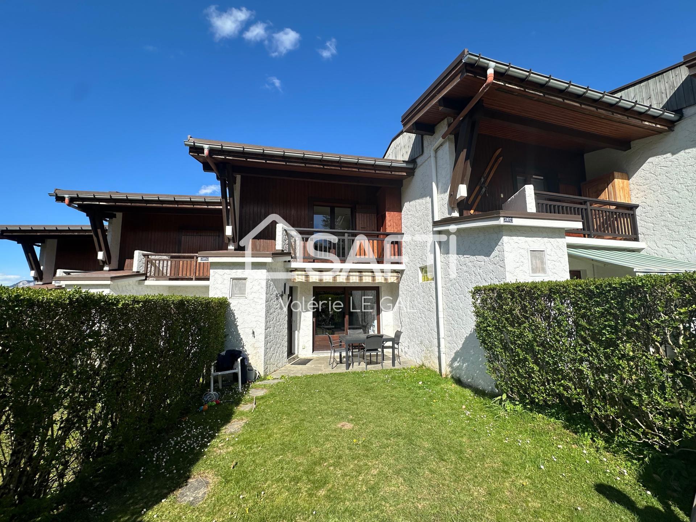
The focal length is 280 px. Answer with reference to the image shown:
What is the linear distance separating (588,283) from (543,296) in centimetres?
72

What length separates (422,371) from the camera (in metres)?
8.67

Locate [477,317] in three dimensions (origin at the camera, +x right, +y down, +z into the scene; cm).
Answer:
(285, 123, 621)

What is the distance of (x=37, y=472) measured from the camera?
8.89 ft

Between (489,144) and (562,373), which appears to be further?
(489,144)

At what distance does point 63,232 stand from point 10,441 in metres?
15.2

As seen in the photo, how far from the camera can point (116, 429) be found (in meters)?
3.67

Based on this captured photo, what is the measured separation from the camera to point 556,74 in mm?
6973

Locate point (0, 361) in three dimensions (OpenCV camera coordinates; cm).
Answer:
(-286, 83, 233)

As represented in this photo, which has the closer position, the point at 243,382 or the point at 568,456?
the point at 568,456

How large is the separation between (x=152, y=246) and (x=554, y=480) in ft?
50.7

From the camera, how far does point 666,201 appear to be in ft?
27.5

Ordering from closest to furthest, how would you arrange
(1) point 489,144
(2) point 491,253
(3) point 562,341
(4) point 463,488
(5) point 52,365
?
(5) point 52,365, (4) point 463,488, (3) point 562,341, (2) point 491,253, (1) point 489,144

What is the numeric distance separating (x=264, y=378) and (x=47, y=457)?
5899 millimetres

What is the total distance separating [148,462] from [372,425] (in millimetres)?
3533

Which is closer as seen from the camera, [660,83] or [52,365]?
[52,365]

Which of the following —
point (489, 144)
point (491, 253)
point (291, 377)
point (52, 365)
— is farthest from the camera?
point (489, 144)

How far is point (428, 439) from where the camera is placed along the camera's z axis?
464cm

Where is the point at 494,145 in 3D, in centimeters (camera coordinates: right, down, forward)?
(533, -419, 1026)

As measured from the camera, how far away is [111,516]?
300 centimetres

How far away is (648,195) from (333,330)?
38.4 feet

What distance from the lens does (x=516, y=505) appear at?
3174mm

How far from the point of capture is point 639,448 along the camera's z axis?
375cm
